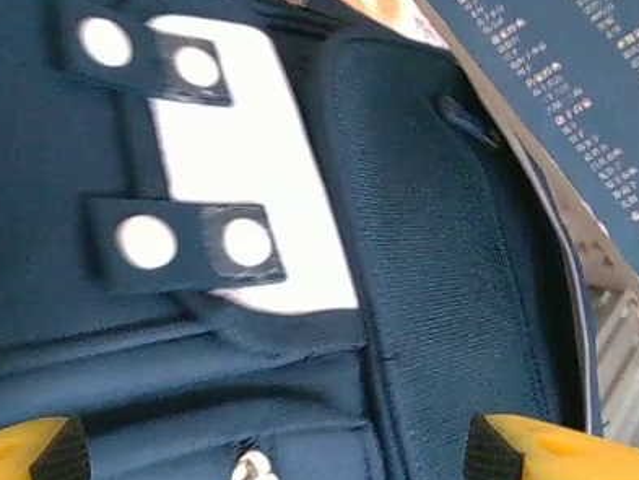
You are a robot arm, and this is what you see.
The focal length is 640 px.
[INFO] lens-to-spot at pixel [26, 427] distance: 83 millimetres.
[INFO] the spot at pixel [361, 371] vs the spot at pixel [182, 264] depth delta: 40 millimetres.
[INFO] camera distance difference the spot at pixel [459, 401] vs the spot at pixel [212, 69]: 31 millimetres.
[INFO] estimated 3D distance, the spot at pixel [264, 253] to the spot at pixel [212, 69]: 62 millimetres.
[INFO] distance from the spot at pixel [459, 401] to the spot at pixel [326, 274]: 71 millimetres.
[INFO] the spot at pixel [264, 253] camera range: 183 millimetres.
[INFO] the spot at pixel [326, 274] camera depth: 199 millimetres.
